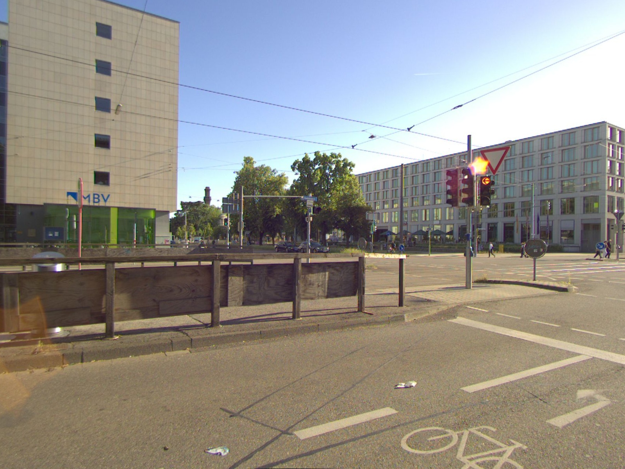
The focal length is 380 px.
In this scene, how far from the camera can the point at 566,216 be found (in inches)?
3025

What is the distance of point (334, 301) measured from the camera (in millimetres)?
7992

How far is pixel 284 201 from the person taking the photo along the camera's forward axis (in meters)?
70.9

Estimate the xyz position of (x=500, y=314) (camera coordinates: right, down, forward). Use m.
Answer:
(3.72, 1.52, 7.78)

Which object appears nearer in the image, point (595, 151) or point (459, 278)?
point (459, 278)

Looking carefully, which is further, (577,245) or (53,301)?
(577,245)

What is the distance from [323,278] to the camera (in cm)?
687

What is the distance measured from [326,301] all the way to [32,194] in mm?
34371

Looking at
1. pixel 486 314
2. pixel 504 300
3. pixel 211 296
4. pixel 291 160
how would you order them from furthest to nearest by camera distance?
pixel 291 160 > pixel 504 300 > pixel 486 314 > pixel 211 296

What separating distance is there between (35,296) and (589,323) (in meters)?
8.85

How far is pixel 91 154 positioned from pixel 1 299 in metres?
35.3

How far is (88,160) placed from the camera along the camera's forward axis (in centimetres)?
3426

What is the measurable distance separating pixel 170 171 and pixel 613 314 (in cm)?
3724

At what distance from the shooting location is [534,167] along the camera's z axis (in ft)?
269

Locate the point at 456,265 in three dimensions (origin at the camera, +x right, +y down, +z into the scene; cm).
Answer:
(795, 163, 2177)

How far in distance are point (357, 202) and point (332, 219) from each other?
5781mm

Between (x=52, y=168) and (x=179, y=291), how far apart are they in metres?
35.0

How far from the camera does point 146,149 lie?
3704 centimetres

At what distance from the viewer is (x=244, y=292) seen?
603cm

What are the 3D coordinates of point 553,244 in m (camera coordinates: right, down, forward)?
(42.95, 1.69, 70.97)

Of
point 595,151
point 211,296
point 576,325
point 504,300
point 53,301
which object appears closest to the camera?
point 53,301

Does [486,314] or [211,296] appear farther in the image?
[486,314]

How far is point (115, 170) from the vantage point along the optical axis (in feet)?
116
